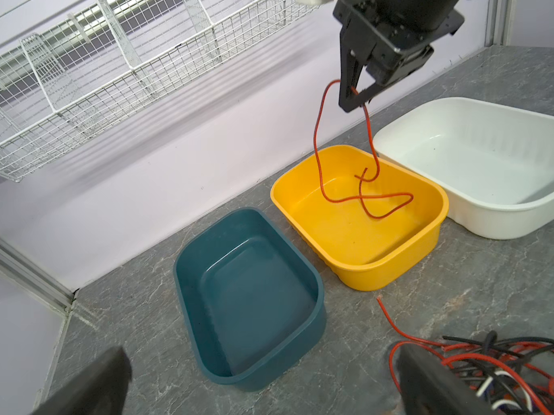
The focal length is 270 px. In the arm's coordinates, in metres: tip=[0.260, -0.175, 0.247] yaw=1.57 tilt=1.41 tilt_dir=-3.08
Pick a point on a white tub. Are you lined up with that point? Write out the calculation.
White tub: at (493, 221)
Going straight down, the gripper lands: below the image
Gap right in the image ~ 0.211 m
Gap up in the image ~ 0.186 m
Image right, in the arm's axes = (cos(yaw), sin(yaw)) = (cos(1.57), sin(1.57)) = (0.001, 1.000)
Image up, in the arm's axes = (-sin(yaw), cos(yaw)) = (-1.000, 0.001)
Move = gap right * image right + gap up * image up = 0.211 * (0.001, 1.000) + 0.186 * (-1.000, 0.001) = (-0.186, 0.211) m
Goal = tip + move = (0.260, -0.175) + (-0.186, 0.211) = (0.074, 0.036) m
Length of the move = sqrt((-0.186)**2 + 0.211**2) = 0.281 m
Lined up (within 0.02 m)? 0.281 >= 0.02, so no
